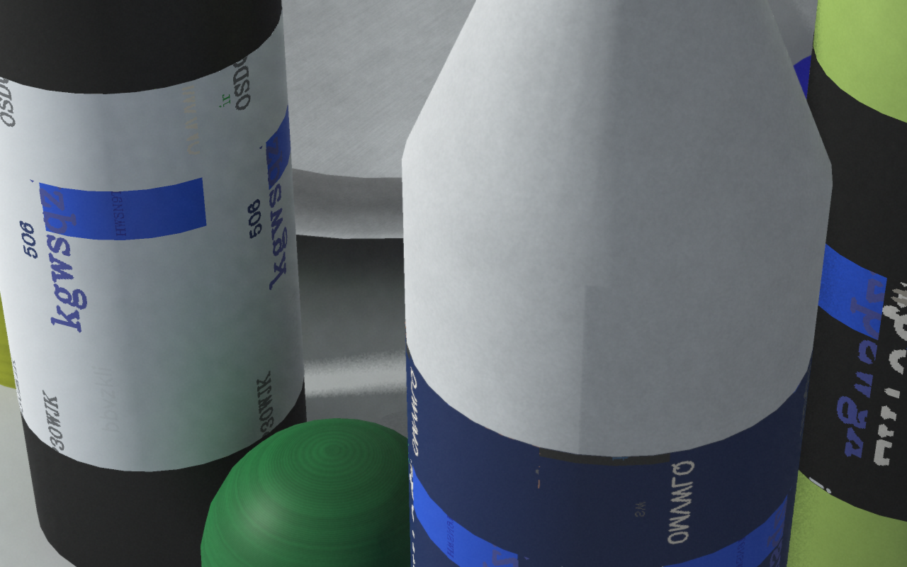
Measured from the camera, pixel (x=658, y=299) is 33.5 cm away.
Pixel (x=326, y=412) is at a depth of 60.1 cm.
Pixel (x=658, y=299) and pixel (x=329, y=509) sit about 16.0 cm from each other.
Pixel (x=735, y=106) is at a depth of 33.2 cm.
